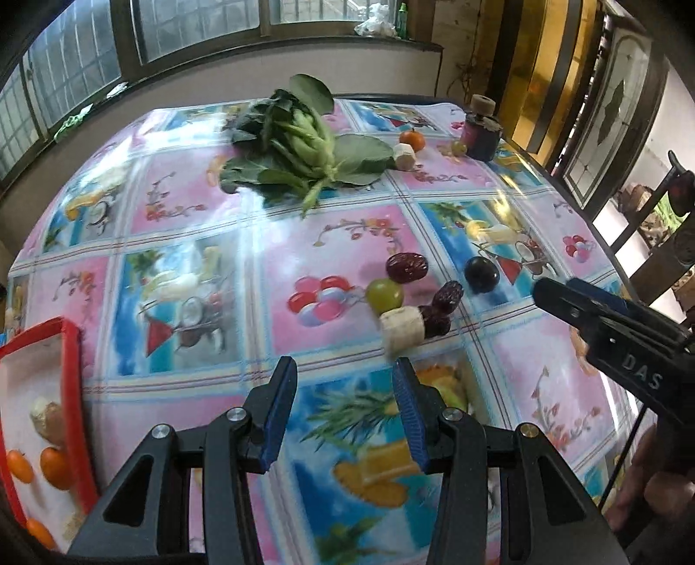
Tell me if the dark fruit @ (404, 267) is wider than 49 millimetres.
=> no
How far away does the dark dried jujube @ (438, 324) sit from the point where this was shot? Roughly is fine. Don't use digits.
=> one hundred fifty-six millimetres
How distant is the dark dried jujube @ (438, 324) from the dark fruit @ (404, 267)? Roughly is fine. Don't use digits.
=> forty-four millimetres
